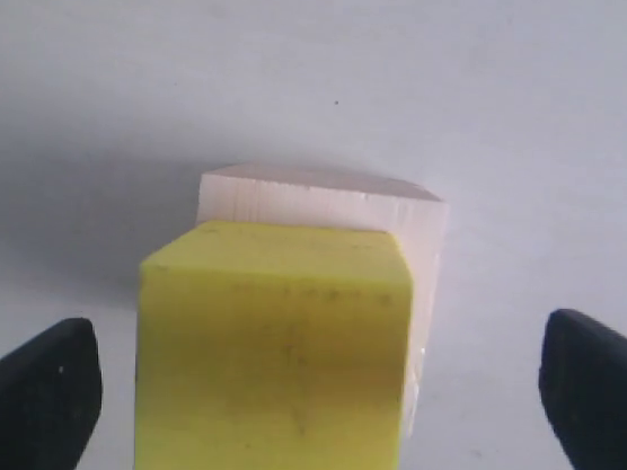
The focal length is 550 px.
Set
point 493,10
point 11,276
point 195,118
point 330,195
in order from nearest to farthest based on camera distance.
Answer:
point 330,195
point 493,10
point 195,118
point 11,276

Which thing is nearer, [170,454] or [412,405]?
[170,454]

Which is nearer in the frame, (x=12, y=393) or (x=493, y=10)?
(x=12, y=393)

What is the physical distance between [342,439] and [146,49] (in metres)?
0.20

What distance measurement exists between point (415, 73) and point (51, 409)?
199 mm

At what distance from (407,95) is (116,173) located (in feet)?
0.46

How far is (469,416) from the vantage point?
27.1 cm

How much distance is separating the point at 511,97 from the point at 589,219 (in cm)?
6.5

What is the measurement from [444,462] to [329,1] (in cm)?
22.3

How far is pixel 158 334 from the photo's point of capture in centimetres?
12.6

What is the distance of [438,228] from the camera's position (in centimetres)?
17.8

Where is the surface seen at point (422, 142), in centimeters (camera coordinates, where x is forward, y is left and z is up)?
(25.0, -4.9, 4.2)

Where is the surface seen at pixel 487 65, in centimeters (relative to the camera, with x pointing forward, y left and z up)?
(24.2, -7.7, 7.4)

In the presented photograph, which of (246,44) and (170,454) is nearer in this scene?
(170,454)

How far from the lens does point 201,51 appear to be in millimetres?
251

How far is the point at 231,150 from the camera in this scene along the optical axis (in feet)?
0.85

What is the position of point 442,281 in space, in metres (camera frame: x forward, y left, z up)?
(0.261, -0.060, -0.021)

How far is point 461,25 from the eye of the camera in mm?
239

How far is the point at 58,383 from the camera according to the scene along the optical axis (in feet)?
0.34

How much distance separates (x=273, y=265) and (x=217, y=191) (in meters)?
0.06

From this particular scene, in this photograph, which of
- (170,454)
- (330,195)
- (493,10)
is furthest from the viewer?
(493,10)

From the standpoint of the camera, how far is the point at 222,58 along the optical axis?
0.25 metres

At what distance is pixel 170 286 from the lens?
12.4cm
